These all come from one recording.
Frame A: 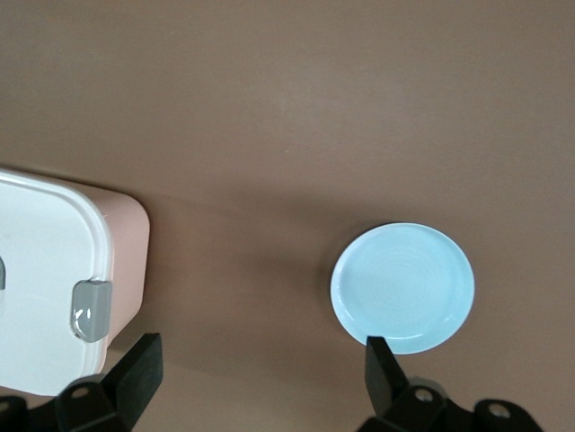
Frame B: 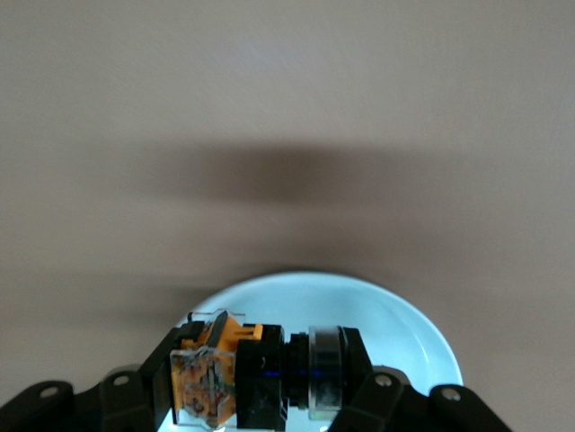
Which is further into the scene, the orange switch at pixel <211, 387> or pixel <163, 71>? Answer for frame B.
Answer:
pixel <163, 71>
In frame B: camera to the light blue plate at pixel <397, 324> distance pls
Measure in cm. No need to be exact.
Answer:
21 centimetres
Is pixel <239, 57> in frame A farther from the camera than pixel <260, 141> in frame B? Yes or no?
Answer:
yes
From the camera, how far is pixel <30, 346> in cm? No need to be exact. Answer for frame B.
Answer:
22 centimetres
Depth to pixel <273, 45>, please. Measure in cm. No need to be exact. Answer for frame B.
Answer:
17 centimetres
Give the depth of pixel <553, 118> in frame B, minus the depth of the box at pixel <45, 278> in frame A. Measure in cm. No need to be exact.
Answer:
-17 centimetres
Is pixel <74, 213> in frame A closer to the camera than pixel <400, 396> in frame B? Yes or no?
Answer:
no
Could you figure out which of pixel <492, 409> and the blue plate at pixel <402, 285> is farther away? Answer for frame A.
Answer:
the blue plate at pixel <402, 285>
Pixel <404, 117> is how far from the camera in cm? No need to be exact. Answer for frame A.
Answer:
43 centimetres
